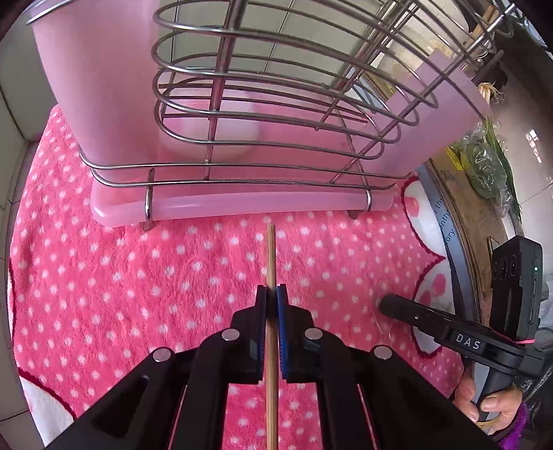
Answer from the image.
How far is the spot at (165, 294) from me, looking through this camera? Answer in a sentence.
From the look of it, the spot at (165, 294) is 13.8 centimeters from the camera.
Please tell me the depth of the spot at (383, 64) as seen from the camera. Answer in a sentence.
From the look of it, the spot at (383, 64) is 33.5 centimeters from the camera.
Find which of the spot at (354, 258) and the spot at (224, 70) lies farther from the camera. Answer in a sentence.
Between the spot at (354, 258) and the spot at (224, 70), the greater distance from the camera belongs to the spot at (354, 258).
how far apart the spot at (224, 70) and the spot at (165, 294)
Answer in a sentence.
The spot at (224, 70) and the spot at (165, 294) sit about 14.1 centimeters from each other.
distance camera the spot at (241, 213)
Answer in a sentence.
The distance between the lens and the spot at (241, 213) is 15.1 centimeters.
Need depth of the spot at (400, 315) from the camera. Answer in a sentence.
The distance from the camera to the spot at (400, 315) is 16.8 centimeters.
Where along the depth axis is the spot at (200, 201), counting from the camera? Answer in a sentence.
Looking through the camera, the spot at (200, 201) is about 13.8 centimeters away.
Estimate the true distance between the spot at (400, 315) and the spot at (200, 201). Answer in a sentence.
The spot at (200, 201) lies at a distance from the spot at (400, 315) of about 19.2 centimeters.
